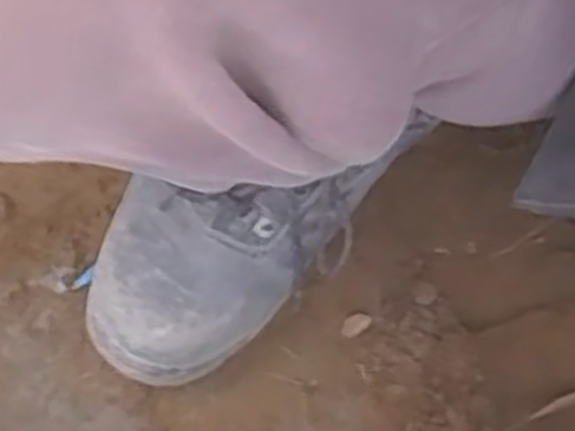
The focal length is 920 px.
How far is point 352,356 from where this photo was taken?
1.804ft

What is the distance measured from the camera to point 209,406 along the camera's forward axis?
531 millimetres

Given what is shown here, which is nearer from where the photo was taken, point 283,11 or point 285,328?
point 283,11

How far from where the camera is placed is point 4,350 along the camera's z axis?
546mm

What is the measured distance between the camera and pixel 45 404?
0.53 metres

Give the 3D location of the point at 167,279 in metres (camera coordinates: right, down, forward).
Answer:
(-0.066, 0.035, 0.496)

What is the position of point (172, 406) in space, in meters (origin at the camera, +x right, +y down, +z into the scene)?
(-0.067, 0.112, 0.530)

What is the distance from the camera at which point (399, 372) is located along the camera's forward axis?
534 mm

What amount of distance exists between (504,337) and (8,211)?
0.32 meters

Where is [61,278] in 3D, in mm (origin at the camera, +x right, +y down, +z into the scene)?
(-140, 39, 567)

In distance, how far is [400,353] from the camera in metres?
0.54

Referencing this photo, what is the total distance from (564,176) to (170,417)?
27.5 cm

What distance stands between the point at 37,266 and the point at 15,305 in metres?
0.03

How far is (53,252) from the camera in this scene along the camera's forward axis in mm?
574

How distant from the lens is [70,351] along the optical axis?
549 millimetres

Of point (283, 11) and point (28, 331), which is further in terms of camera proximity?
point (28, 331)

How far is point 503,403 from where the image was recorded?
0.53 metres

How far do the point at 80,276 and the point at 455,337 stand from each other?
0.763ft

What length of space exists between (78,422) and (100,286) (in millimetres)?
86

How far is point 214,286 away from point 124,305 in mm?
49
